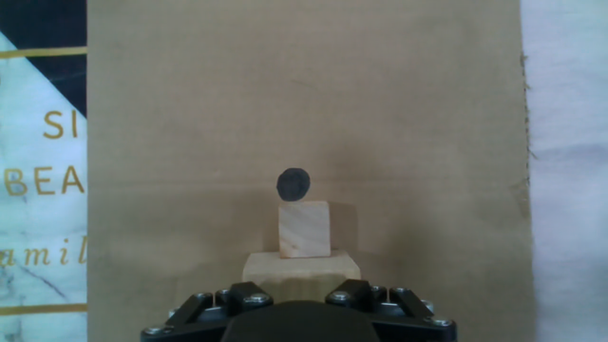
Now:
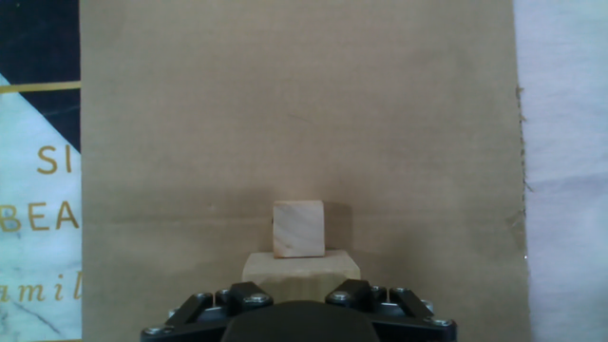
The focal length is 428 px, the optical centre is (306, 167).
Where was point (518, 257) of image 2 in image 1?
[522, 226]
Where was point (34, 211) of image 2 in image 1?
[40, 175]
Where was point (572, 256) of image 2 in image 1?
[575, 224]
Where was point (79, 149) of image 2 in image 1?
[85, 115]
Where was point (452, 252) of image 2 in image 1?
[456, 219]
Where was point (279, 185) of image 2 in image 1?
[284, 152]
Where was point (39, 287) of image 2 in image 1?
[45, 251]
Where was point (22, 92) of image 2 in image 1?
[28, 57]
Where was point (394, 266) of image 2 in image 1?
[398, 233]
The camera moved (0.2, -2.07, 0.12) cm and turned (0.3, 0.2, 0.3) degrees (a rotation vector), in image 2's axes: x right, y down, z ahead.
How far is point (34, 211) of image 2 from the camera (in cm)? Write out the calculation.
Match in image 1: (40, 175)
Lens distortion: small
Without the rotation = (40, 175) rotated by (-0.3, -0.2, -0.3) degrees = (38, 179)
Shift in y = 179 - 211 = -32 px
Pixels from centre = 179 - 167 = 12 px
Depth = (focal length * move down - pixels from centre * move ahead) / shift = (428 * (-2.07) - 12 * 0.12) / (-32) = (-885.96 - 1.44) / (-32) = -887.4 / (-32) = 27.7 cm
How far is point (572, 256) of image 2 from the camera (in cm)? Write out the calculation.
Match in image 1: (575, 224)
Lens distortion: small
Without the rotation = (575, 224) rotated by (-0.3, -0.2, -0.3) degrees = (573, 225)
Shift in y = 225 - 256 = -31 px
Pixels from centre = 225 - 167 = 58 px
Depth = (focal length * move down - pixels from centre * move ahead) / shift = (428 * (-2.07) - 58 * 0.12) / (-31) = (-885.96 - 6.96) / (-31) = -892.92 / (-31) = 28.8 cm
